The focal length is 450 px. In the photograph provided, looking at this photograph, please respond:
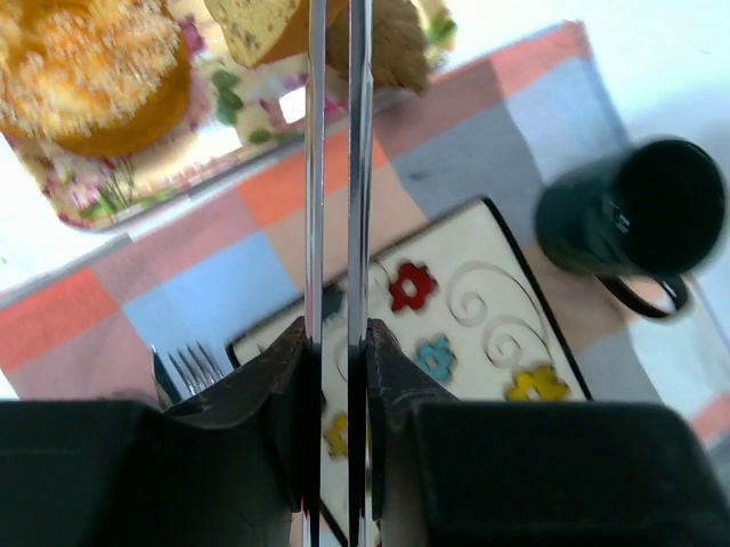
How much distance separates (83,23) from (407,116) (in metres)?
0.199

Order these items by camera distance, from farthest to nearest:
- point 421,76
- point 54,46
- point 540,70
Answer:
point 540,70 → point 421,76 → point 54,46

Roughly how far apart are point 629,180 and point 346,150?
0.687 feet

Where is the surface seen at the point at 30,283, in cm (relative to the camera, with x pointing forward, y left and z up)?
(27.5, 20.2, -0.3)

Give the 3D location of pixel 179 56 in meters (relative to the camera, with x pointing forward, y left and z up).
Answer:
(0.229, 0.091, 0.114)

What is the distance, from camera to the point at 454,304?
0.325 metres

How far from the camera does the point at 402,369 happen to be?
9.7cm

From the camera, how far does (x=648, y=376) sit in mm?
365

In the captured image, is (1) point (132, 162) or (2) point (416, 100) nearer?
(1) point (132, 162)

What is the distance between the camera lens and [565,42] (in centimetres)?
34.0

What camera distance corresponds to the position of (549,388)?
1.104 feet

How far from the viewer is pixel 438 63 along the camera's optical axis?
1.059ft

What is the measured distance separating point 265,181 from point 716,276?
38.2 centimetres

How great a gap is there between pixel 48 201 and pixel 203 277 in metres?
0.101

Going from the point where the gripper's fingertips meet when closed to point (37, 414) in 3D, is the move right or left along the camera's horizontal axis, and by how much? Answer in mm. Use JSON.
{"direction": "left", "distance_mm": 19}

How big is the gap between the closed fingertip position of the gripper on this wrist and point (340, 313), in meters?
0.157

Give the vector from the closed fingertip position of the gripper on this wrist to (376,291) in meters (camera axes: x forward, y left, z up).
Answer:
(0.160, -0.020, 0.008)

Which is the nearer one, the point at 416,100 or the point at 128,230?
the point at 128,230

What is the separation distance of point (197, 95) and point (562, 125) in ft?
0.883

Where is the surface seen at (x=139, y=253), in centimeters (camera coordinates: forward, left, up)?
(28.5, 13.9, 1.6)

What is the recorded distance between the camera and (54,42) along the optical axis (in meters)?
0.211

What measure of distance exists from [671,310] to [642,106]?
17.2cm

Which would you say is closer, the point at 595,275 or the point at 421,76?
the point at 421,76

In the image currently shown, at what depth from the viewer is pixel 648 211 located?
327mm

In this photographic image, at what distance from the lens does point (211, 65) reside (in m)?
0.294

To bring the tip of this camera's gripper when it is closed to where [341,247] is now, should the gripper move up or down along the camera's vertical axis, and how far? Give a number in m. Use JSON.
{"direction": "up", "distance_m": 0.038}

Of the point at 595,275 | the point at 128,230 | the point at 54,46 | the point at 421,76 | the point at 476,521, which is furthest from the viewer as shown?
the point at 595,275
